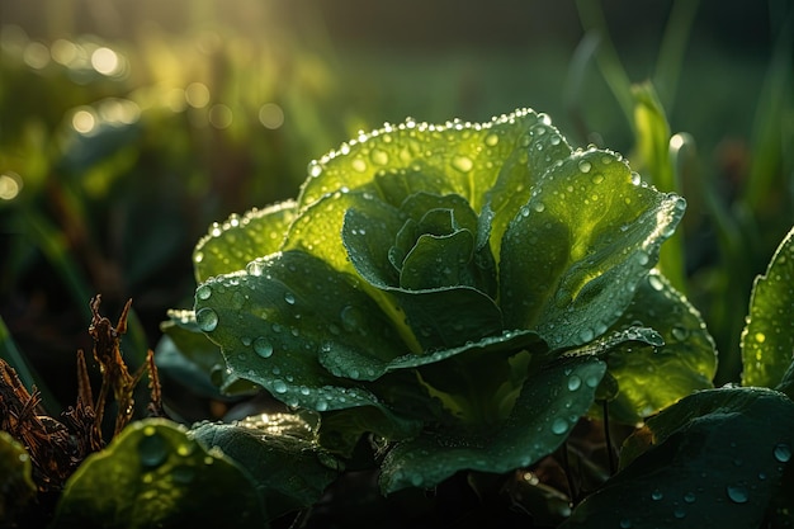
Input: How far does the camera sit from the out-of-focus leaf at 770,321 (millimetres)? Tell me briefly.
Output: Maybe 359 millimeters.
Input: Say whether the plant center rosette is located less than 600 millimeters from the camera that shot this. Reply YES or NO.
Output: YES.
Input: Checking: how far is the dew-covered leaf at 423,160 from my camera right now (millimetres)? Tell me briefly.
Output: Looks like 364 millimeters.
